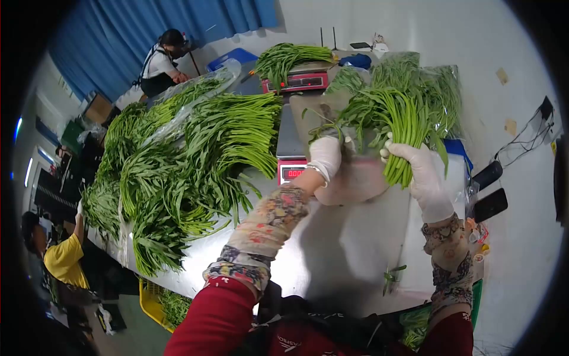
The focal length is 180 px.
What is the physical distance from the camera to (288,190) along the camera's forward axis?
0.310m

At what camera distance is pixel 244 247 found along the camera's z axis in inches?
9.44

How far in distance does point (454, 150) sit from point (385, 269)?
52.0 centimetres

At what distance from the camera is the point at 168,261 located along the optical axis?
513 mm

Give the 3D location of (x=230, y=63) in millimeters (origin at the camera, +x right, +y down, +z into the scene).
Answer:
(-358, -701, 882)

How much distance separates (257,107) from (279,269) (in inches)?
21.13

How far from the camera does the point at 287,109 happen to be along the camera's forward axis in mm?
566

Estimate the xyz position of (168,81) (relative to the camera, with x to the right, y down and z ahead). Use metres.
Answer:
(-1.494, -1.221, 1.607)

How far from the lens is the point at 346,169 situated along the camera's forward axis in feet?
1.532

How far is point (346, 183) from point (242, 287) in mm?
352

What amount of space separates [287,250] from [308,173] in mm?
274

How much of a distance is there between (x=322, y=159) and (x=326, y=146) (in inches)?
1.20

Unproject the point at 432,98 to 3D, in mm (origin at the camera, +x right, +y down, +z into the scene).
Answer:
(541, -314, 479)

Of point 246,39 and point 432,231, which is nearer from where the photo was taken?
point 432,231

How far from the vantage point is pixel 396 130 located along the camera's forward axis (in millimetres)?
252

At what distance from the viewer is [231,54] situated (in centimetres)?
157.1

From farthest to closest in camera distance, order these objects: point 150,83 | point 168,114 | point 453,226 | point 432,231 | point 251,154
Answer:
point 150,83 > point 168,114 > point 251,154 > point 432,231 > point 453,226

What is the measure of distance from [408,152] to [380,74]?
22.46 inches

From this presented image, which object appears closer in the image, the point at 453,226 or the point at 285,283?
the point at 453,226

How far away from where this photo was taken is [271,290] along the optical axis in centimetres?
23.5

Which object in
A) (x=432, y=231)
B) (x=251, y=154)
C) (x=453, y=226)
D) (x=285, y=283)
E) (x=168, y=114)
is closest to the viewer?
(x=453, y=226)

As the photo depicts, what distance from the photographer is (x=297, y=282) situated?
1.518 feet
